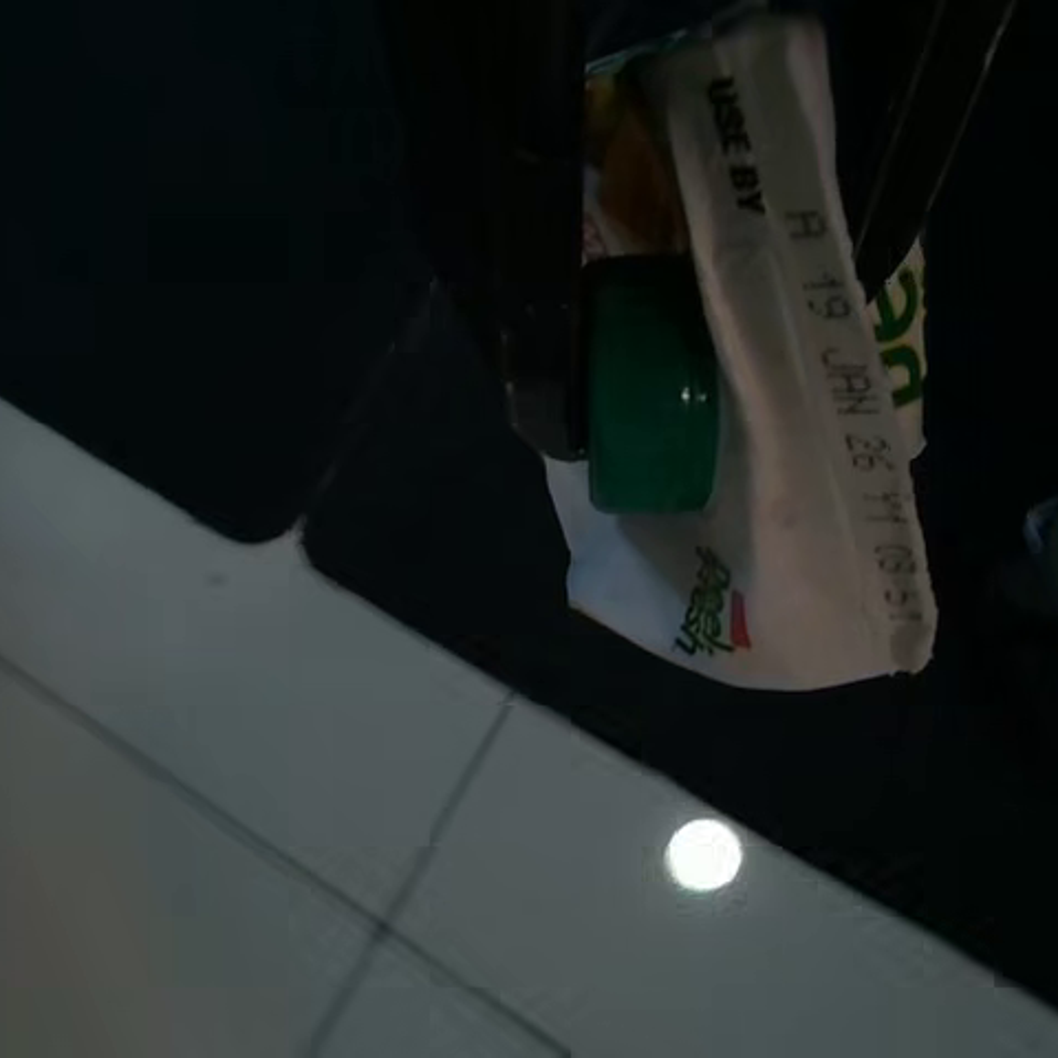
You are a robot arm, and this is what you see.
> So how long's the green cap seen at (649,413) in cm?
I'd guess 2.4 centimeters.
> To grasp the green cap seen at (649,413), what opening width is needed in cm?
roughly 1.2 centimeters
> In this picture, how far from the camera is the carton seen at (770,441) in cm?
Estimated at 7.5 centimeters.
